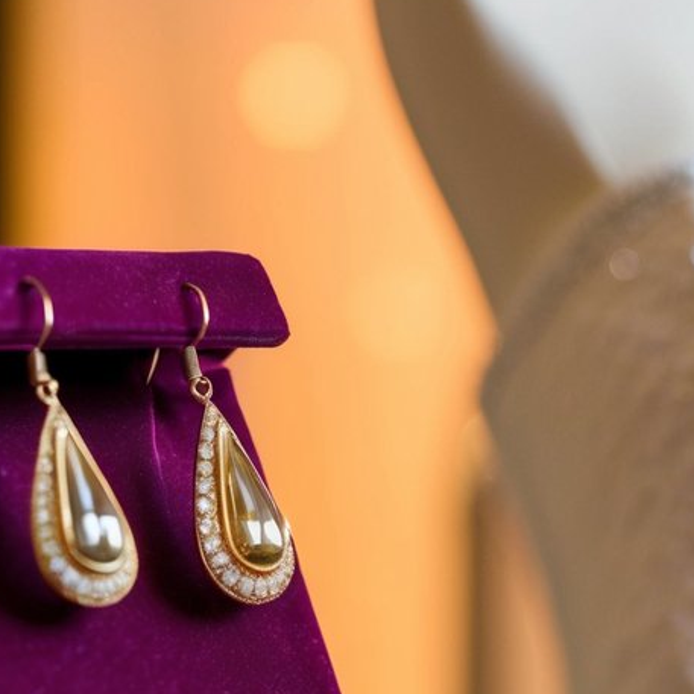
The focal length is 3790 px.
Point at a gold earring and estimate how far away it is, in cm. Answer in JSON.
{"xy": [73, 500], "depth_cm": 50.9}
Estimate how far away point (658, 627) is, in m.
0.768
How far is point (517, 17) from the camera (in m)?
0.772
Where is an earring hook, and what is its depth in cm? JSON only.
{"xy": [192, 350], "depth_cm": 54.0}
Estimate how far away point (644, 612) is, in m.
0.772
